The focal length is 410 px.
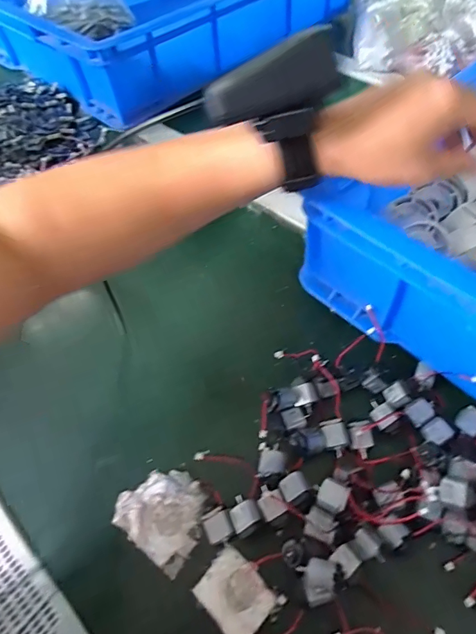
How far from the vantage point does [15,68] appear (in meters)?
0.699

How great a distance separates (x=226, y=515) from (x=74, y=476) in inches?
5.37

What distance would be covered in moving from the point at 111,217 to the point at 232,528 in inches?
8.98

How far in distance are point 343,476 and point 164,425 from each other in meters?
0.159

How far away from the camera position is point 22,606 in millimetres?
317

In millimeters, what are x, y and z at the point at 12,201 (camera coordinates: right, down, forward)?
(-128, -68, 239)

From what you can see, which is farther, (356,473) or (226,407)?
(226,407)

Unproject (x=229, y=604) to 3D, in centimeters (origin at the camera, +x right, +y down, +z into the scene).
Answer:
(-0.3, 18.7, 30.1)

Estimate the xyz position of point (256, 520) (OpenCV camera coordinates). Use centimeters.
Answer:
(1.5, 14.0, 31.1)

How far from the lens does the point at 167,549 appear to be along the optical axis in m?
0.321

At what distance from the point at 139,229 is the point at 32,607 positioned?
0.874ft

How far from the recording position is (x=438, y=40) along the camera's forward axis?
58.9 cm

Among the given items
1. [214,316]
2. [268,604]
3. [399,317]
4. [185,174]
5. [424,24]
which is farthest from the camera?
[424,24]

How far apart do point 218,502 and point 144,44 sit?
0.540 m

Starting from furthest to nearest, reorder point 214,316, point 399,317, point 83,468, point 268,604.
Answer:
1. point 214,316
2. point 83,468
3. point 399,317
4. point 268,604

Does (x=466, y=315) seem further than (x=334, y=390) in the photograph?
No

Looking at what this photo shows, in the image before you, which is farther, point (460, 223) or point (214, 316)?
point (214, 316)

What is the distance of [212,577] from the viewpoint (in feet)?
1.019

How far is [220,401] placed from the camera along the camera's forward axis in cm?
39.0

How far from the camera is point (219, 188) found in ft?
0.786

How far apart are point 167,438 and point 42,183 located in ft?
0.772

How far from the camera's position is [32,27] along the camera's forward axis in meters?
0.541

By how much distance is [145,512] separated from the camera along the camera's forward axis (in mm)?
333
